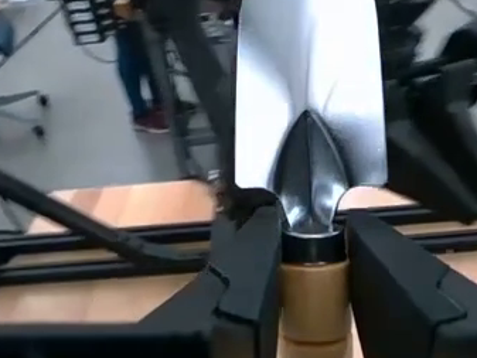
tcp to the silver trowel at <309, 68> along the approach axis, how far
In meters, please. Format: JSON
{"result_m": 0.008}
